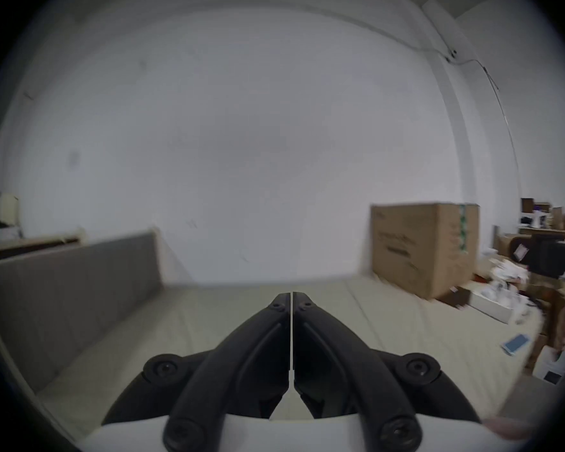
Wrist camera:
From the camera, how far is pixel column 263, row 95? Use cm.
107.8 cm
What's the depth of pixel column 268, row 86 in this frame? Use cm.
107.5 cm
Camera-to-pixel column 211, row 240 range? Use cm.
112.3 cm
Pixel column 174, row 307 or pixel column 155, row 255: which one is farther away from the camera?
pixel column 155, row 255
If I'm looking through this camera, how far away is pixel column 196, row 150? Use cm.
106.2 cm
